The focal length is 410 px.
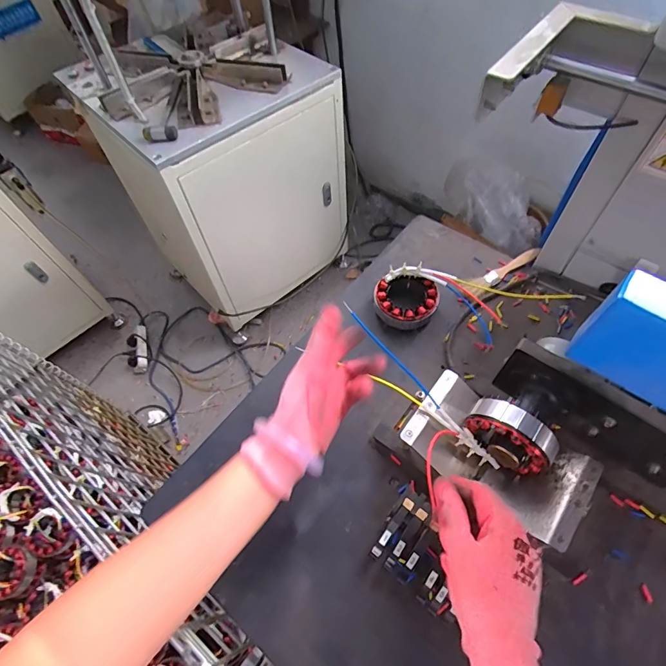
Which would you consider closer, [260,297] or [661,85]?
[661,85]

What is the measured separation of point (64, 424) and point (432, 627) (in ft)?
2.346

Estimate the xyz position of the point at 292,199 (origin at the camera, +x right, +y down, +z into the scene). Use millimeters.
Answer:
(-124, -404, 1239)

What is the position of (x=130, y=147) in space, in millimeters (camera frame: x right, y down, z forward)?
(-482, -442, 970)

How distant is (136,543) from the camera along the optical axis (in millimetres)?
305

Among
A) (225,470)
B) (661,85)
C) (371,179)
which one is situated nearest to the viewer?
(225,470)

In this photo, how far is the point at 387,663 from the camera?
387 millimetres

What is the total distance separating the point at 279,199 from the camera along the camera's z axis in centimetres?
121.0

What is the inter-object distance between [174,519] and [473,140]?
4.943 ft

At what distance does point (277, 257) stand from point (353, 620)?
3.620 ft

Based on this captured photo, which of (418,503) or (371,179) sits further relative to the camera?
(371,179)

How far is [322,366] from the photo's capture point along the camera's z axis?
34.5cm

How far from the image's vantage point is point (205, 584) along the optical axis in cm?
30.8

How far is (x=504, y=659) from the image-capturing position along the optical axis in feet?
0.822

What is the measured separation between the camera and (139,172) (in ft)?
3.605

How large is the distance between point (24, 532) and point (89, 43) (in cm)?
104.9

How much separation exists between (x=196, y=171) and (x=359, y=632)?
0.933 m

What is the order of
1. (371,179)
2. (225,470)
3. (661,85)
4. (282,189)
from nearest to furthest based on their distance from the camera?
(225,470), (661,85), (282,189), (371,179)

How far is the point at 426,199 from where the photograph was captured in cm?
173.3

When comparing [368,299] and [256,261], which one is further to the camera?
[256,261]

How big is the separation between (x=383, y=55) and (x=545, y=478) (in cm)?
162.2

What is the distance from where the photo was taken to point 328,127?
1137mm

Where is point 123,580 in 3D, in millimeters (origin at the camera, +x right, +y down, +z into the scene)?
(-147, 173, 286)
